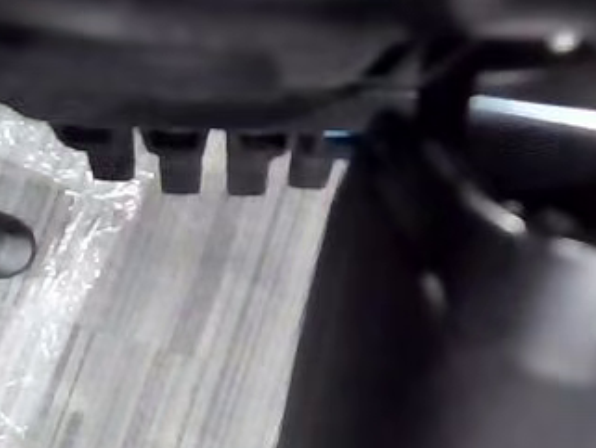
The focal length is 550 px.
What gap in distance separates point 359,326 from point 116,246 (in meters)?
0.59

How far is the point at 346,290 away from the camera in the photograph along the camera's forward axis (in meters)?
0.07

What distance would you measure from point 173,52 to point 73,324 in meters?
0.61

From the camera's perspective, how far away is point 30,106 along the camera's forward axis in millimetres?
67

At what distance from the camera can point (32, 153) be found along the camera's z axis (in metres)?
0.57

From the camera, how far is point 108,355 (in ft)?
2.04

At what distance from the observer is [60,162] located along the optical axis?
582mm

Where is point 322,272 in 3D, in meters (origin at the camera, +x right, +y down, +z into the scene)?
(0.003, 0.006, 0.072)

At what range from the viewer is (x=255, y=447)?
2.337ft

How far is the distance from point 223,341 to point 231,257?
104 mm

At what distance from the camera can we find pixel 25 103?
66mm

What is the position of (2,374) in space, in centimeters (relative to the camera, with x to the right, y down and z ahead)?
(-32.1, 16.4, 57.2)

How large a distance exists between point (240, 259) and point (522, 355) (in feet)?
2.09

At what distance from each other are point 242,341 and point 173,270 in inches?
5.05

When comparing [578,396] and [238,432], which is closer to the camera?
[578,396]

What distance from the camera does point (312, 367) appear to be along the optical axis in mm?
72

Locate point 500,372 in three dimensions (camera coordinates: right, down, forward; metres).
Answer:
(0.018, 0.013, 0.053)

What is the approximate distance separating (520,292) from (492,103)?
0.02 m

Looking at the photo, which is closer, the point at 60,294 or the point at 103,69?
the point at 103,69

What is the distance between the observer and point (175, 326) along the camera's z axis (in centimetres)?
65.2

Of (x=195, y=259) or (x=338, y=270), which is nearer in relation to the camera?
(x=338, y=270)
